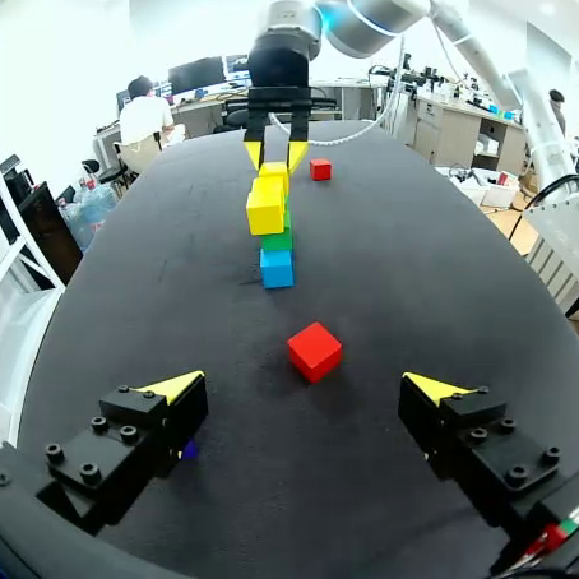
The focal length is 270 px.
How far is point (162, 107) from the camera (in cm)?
160.9
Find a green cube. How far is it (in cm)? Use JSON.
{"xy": [279, 241], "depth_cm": 26.4}
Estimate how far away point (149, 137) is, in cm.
156.6
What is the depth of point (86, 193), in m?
1.48
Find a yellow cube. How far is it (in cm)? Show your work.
Location: (265, 199)
Opposite edges: (246, 206), (283, 206)
Size in pixels = 283 - 246 = 37 px
Actual size ≈ 3.2 cm
Distance from the camera = focal length × actual size / size in pixels = 270 × 3.2 / 37 = 23.4 cm
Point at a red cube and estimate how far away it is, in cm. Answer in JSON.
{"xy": [316, 352], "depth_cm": 19.2}
